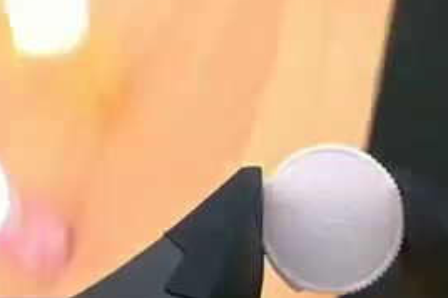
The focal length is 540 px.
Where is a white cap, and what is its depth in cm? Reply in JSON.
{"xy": [331, 193], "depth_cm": 9.4}
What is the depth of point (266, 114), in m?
0.239
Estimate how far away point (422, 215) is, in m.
0.091
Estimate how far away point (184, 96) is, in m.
0.243
